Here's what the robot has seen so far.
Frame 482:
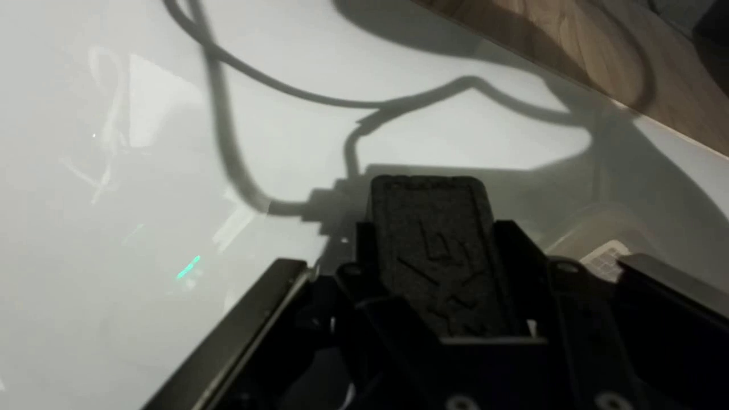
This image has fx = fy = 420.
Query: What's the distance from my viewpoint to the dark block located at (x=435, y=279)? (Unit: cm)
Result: Its depth is about 15.4 cm.
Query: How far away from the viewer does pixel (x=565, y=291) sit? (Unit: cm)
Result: Somewhere near 11.0 cm.
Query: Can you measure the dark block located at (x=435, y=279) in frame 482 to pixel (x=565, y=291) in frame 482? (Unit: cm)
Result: ~5.2 cm
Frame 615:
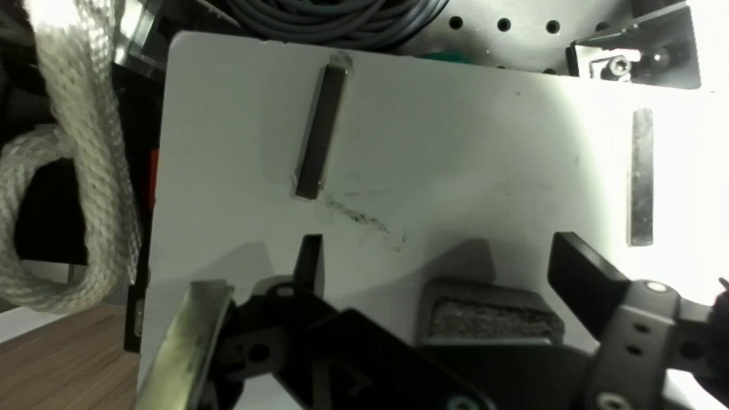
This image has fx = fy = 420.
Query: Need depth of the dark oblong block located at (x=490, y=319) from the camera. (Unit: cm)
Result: 16.1 cm or so.
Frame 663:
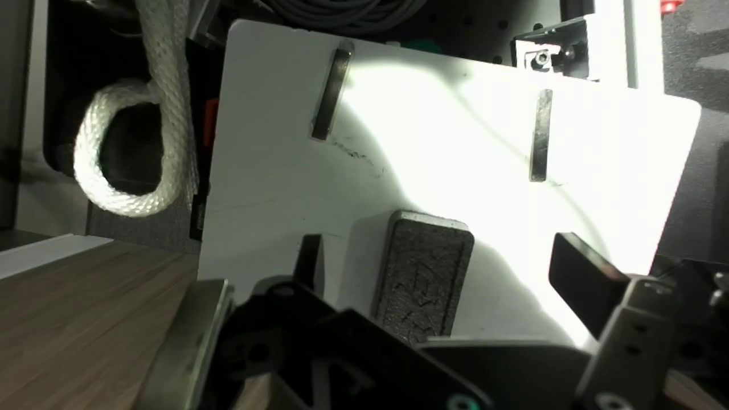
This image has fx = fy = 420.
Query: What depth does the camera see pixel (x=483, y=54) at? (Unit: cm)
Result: 30.3 cm or so.
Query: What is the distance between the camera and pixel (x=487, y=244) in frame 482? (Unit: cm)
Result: The camera is 16.3 cm from pixel (x=487, y=244) in frame 482.
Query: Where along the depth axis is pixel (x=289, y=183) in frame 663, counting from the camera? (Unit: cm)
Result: About 28.6 cm from the camera.
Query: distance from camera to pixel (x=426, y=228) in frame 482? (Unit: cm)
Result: Close to 16.8 cm.
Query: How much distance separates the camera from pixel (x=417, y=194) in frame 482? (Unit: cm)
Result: 17.9 cm.
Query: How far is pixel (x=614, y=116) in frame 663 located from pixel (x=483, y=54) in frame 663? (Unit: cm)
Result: Around 9.8 cm, point to point.
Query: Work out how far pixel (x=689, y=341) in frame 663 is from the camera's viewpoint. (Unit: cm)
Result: That's 11.2 cm.
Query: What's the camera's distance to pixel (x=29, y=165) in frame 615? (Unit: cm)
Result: Around 25.6 cm.
